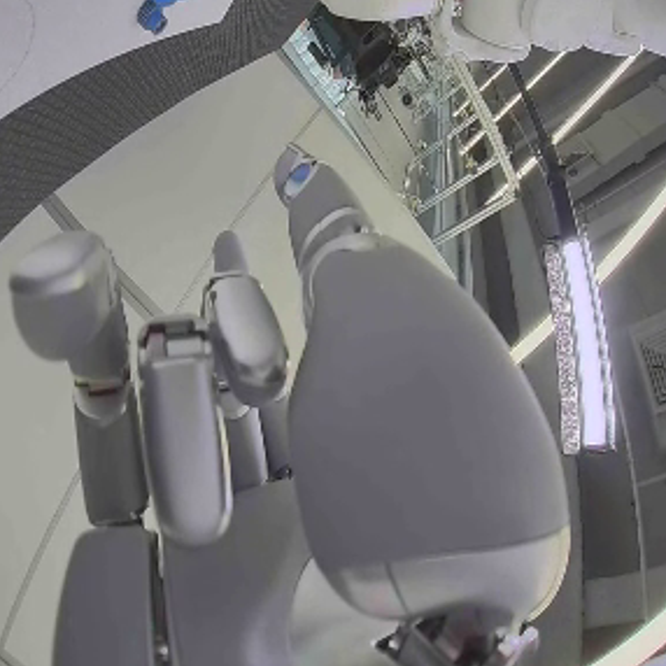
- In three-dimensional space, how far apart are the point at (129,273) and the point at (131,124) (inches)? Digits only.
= 31.1
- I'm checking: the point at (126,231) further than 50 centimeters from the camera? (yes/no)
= Yes
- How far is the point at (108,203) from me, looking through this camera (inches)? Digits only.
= 33.7
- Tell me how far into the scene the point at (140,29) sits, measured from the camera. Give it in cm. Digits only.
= 20.1
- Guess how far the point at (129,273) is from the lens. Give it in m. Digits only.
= 0.980
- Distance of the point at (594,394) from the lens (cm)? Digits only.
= 50.7
